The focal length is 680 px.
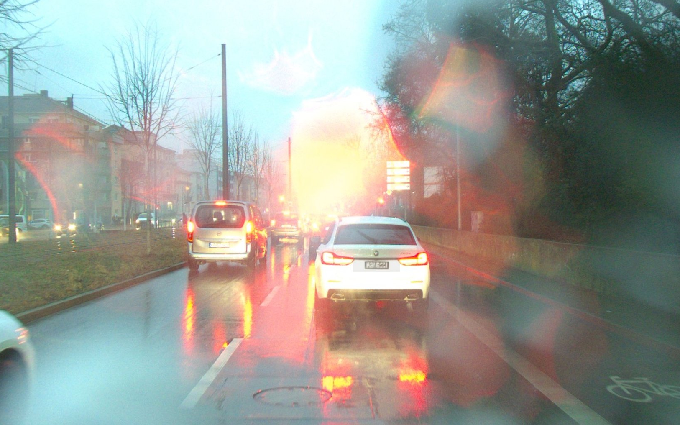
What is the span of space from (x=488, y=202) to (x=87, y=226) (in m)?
32.2

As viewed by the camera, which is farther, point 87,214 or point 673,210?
point 87,214

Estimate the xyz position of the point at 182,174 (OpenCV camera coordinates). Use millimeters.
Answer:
(-3994, -919, 17277)

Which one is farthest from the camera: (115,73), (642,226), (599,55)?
(115,73)

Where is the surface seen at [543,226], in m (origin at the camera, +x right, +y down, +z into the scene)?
(5.76, 0.38, 19.02)

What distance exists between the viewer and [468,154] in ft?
82.8

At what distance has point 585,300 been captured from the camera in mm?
11131

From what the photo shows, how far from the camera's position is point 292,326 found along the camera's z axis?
385 inches

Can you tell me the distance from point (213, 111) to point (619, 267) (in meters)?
23.0

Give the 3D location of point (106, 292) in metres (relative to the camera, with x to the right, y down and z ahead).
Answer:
(-4.40, 1.44, 12.81)

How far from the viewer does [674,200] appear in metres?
11.6

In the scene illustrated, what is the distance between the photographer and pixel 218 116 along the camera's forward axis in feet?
102

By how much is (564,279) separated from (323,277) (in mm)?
6481

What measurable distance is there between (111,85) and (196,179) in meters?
5.74

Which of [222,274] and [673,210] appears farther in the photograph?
[222,274]

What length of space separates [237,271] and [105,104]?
7.38 metres

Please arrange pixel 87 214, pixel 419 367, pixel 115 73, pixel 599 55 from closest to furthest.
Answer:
pixel 419 367
pixel 599 55
pixel 115 73
pixel 87 214

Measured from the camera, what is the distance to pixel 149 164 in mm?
21274

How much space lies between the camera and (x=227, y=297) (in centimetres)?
1728

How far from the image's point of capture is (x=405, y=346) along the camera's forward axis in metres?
9.83

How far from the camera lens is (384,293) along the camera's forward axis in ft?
32.4

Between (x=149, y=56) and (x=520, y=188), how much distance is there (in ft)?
41.5

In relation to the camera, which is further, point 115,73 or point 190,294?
point 115,73
